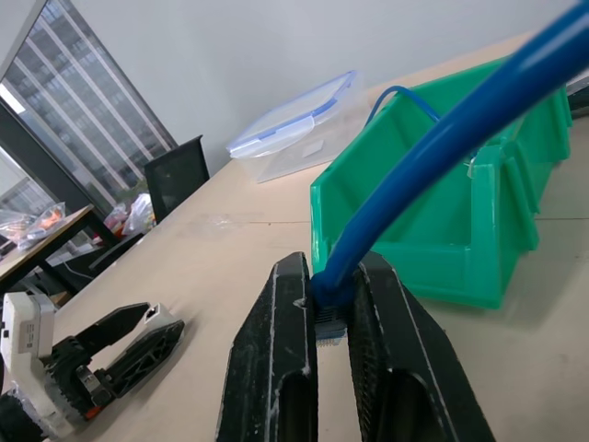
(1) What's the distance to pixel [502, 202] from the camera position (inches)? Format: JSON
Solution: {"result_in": 6.7}
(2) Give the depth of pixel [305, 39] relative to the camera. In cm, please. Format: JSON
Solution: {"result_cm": 81.2}
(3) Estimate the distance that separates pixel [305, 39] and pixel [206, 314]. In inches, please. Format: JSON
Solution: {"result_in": 27.6}
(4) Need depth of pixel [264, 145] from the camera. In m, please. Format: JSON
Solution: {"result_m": 0.489}
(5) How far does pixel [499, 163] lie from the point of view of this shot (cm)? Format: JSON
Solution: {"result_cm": 16.4}
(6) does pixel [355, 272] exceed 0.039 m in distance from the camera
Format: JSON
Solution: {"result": true}
